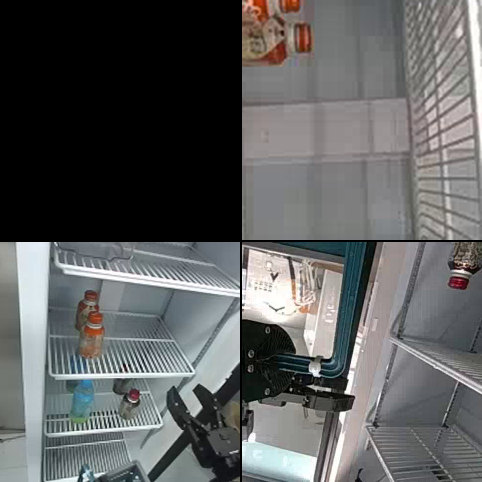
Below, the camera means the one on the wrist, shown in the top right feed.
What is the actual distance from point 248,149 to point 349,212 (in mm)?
188

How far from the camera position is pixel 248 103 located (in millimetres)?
665

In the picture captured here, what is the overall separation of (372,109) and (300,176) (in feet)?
0.511

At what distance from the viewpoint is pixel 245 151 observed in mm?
642

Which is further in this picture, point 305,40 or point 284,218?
point 284,218

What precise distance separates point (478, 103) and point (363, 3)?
16.72 inches

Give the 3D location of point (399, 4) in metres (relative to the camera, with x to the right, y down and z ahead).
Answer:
(0.058, -0.187, 0.688)

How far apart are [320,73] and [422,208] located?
0.266 m

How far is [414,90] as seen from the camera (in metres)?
0.641

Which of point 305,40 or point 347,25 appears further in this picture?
point 347,25

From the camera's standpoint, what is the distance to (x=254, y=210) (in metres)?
0.643

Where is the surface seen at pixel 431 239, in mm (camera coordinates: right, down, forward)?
(99, 171, 596)

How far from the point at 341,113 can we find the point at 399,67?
0.120 meters

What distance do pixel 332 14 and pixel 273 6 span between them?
28.0cm

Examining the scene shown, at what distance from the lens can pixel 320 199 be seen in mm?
650

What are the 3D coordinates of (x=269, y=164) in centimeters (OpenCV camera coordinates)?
(-14.8, 7.2, 65.0)

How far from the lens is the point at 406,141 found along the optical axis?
25.53 inches

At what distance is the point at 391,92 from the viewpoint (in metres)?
0.673

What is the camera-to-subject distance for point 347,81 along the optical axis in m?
0.674

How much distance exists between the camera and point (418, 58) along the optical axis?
631 mm
